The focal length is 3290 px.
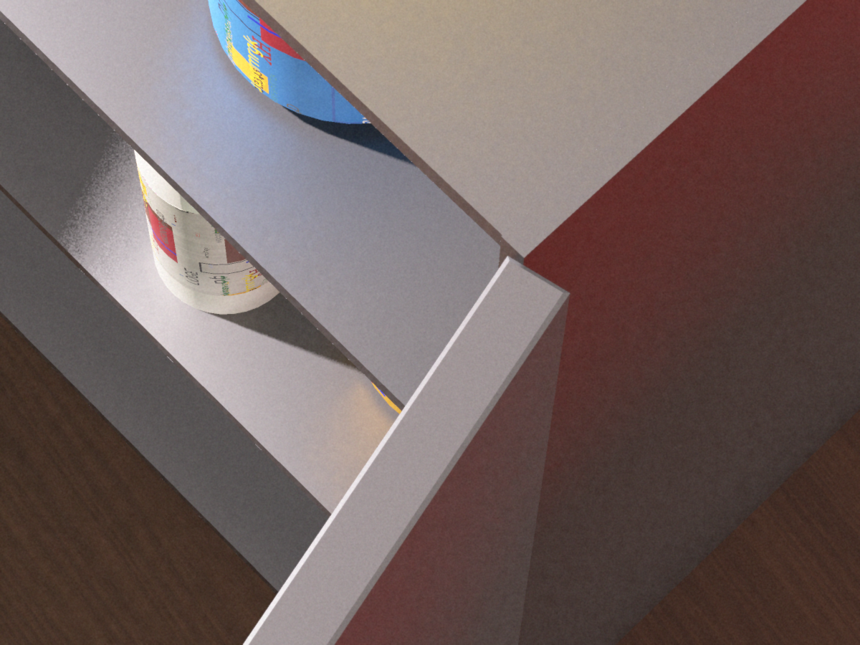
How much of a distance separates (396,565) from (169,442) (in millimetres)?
487

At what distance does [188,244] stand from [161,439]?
0.671 feet

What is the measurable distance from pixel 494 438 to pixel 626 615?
16.59 inches

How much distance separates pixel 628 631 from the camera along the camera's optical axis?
1.078 m

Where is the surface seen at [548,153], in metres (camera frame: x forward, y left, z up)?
(0.632, -0.023, 0.032)

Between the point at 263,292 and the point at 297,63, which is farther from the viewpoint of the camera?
the point at 263,292

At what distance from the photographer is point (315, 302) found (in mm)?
784

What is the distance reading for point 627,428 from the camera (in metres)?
0.824

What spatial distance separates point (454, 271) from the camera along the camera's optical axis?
78.7 centimetres

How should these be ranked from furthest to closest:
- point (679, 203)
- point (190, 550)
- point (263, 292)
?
point (190, 550) > point (263, 292) > point (679, 203)

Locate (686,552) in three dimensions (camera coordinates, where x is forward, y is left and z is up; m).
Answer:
(1.048, -0.082, -0.073)

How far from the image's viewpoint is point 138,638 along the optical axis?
107.6cm

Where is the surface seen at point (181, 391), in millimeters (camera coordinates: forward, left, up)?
(1099, 83, -23)

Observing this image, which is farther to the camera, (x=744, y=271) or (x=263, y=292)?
(x=263, y=292)

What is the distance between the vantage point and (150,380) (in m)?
1.101

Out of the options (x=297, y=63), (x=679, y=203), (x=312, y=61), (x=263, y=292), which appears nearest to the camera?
(x=312, y=61)

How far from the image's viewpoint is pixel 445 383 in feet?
2.019

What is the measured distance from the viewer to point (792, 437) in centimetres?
104.0

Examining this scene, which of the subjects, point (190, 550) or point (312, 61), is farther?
point (190, 550)

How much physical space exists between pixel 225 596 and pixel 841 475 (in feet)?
0.687

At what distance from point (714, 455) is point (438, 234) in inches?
7.48

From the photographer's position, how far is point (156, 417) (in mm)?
1096

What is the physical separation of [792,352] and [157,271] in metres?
0.184
